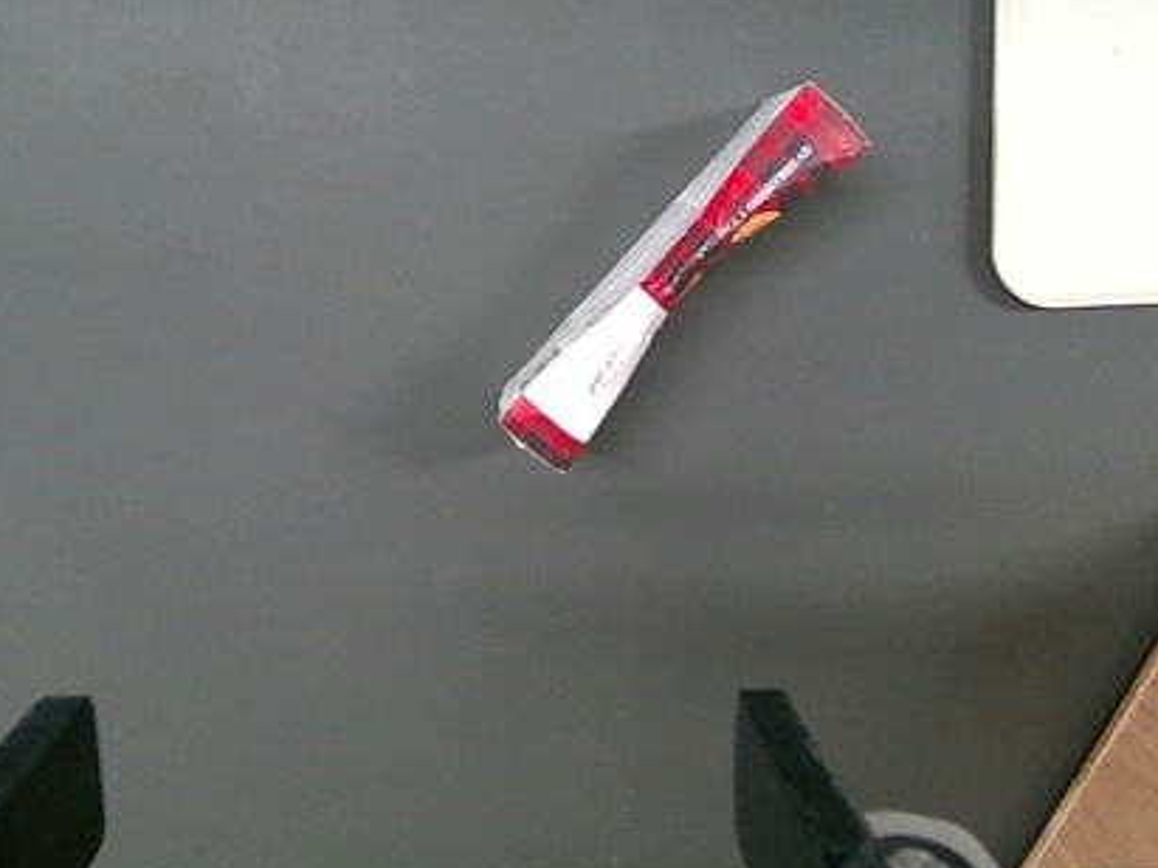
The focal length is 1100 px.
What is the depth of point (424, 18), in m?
0.58
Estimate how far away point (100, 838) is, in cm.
15.0
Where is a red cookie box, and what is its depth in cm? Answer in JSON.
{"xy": [683, 277], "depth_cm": 49.4}
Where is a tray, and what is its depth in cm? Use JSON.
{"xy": [1046, 85], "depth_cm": 58.4}
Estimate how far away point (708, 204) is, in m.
0.50
